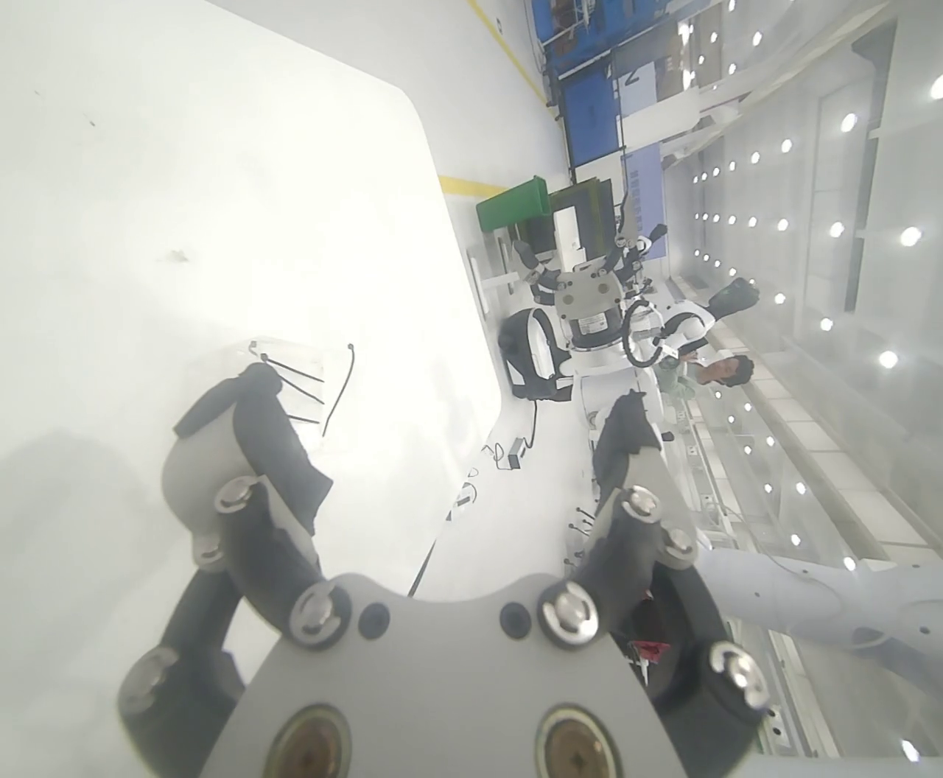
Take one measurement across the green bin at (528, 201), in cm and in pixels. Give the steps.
Physical size ~ 50.9 cm
Opposite edges: (477, 214), (547, 194)
Apparent size = sqrt((547 - 477)**2 + (214 - 194)**2) = 73 px
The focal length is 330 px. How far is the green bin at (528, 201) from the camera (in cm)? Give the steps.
Distance from the camera = focal length * physical size / apparent size = 330 * 50.9 / 73 = 230.1 cm
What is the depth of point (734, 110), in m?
5.626
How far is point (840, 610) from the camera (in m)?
0.366
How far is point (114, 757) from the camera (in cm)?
18.2
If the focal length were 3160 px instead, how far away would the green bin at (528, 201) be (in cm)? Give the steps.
Distance from the camera = focal length * physical size / apparent size = 3160 * 50.9 / 73 = 2203.3 cm
